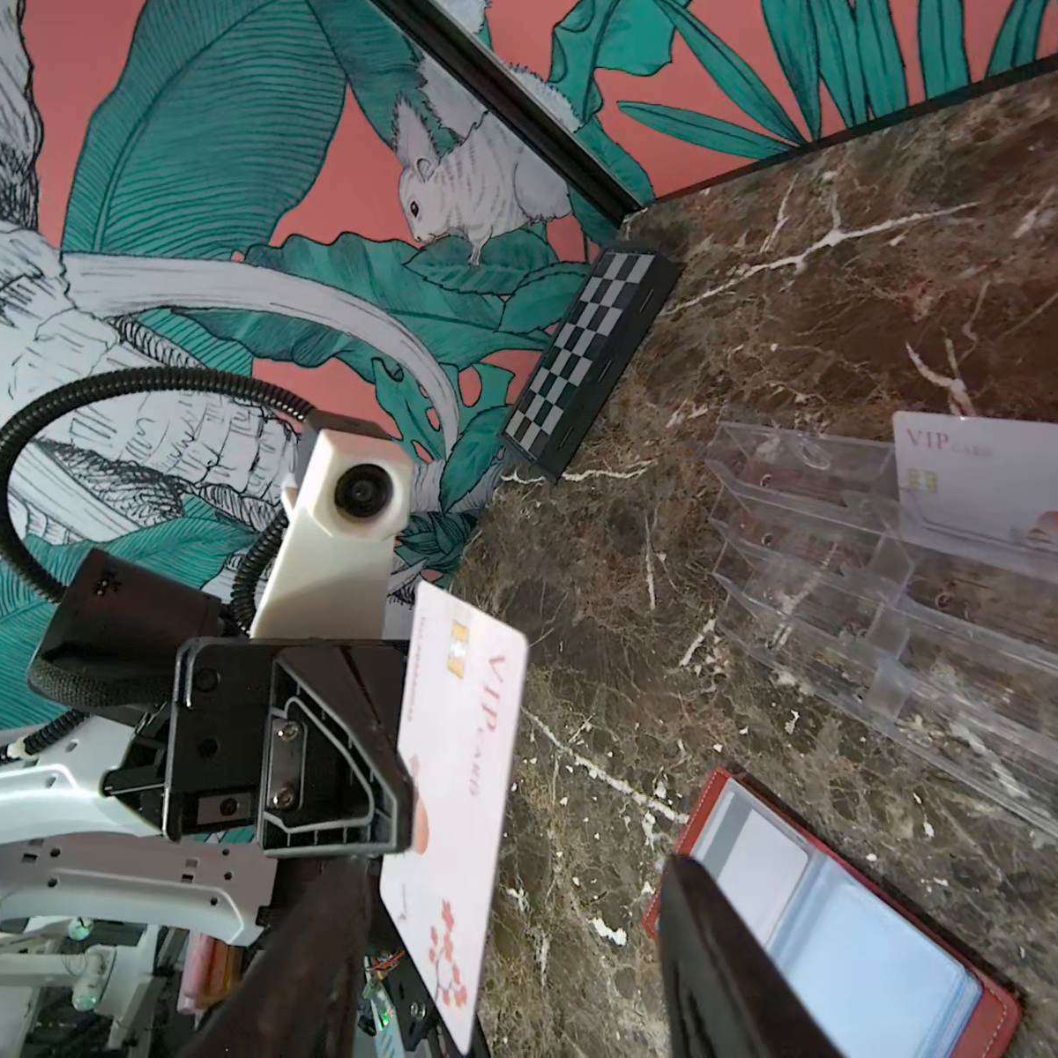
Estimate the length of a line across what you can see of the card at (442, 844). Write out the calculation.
Real span ≈ 8.5 cm
Endpoints: (425, 983), (474, 607)
Span in the image = √((474 - 425)² + (983 - 607)²) = 379 px
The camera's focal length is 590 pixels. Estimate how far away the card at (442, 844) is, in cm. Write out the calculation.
Depth = focal length · real span / span in the image = 590 · 8.5 / 379 = 13.2 cm
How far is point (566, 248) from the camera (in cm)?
78.7
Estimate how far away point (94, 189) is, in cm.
58.7
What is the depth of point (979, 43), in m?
0.40
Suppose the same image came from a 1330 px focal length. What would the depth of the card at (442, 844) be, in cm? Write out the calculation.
Depth = focal length · real span / span in the image = 1330 · 8.5 / 379 = 29.8 cm
